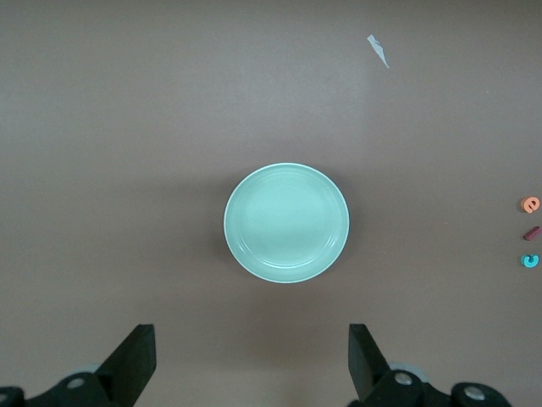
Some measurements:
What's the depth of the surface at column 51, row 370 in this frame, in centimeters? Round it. Somewhere near 61 cm.
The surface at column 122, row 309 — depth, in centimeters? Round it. Around 58 cm.
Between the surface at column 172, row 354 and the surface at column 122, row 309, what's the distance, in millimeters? Roughly 123 mm.
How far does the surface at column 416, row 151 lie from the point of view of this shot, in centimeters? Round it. Looks like 52 cm.
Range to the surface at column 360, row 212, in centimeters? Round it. Around 54 cm.
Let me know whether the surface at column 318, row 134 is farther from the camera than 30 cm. Yep
